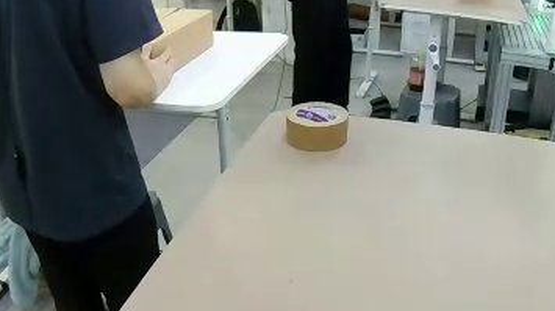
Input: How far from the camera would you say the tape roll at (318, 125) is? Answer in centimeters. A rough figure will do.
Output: It's 95 centimeters away.
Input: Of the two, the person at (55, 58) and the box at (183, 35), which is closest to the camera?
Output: The person is the nearer one.
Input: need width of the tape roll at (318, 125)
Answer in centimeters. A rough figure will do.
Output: Around 11 centimeters across.
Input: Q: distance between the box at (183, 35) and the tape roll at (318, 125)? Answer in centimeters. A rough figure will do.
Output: Somewhere around 60 centimeters.
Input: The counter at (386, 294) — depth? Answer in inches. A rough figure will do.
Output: 26 inches or so.
